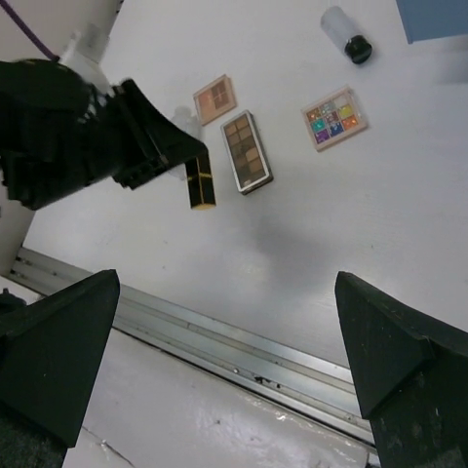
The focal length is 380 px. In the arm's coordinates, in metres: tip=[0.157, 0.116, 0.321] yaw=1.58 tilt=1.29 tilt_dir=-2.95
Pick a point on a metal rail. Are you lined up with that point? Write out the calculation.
Metal rail: pixel (299, 380)
Spot straight below the gripper: (388, 341)
Error right in the image ~ -0.102 m
Error up in the image ~ -0.039 m
Image right, in the arm's axes = (cos(yaw), sin(yaw)) = (cos(1.58), sin(1.58)) = (-0.009, 1.000)
Image up, in the arm's axes = (-sin(yaw), cos(yaw)) = (-1.000, -0.009)
Move = error right * image right + error up * image up = -0.102 * (-0.009, 1.000) + (-0.039) * (-1.000, -0.009) = (0.040, -0.102) m
Goal = tip + move = (0.157, 0.116) + (0.040, -0.102) = (0.197, 0.014) m
Distance to move = sqrt(0.040**2 + (-0.102)**2) = 0.110 m
Lined up (within 0.02 m)? 0.110 >= 0.02, so no
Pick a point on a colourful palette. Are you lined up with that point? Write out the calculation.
Colourful palette: pixel (333, 119)
Spot straight below the gripper: (388, 341)
Error right in the image ~ -0.032 m
Error up in the image ~ 0.284 m
Image right, in the arm's axes = (cos(yaw), sin(yaw)) = (cos(1.58), sin(1.58)) = (-0.009, 1.000)
Image up, in the arm's axes = (-sin(yaw), cos(yaw)) = (-1.000, -0.009)
Move = error right * image right + error up * image up = -0.032 * (-0.009, 1.000) + 0.284 * (-1.000, -0.009) = (-0.284, -0.035) m
Goal = tip + move = (0.157, 0.116) + (-0.284, -0.035) = (-0.127, 0.081) m
Distance to move = sqrt((-0.284)**2 + (-0.035)**2) = 0.286 m
Lined up (within 0.02 m)? 0.286 >= 0.02, so no
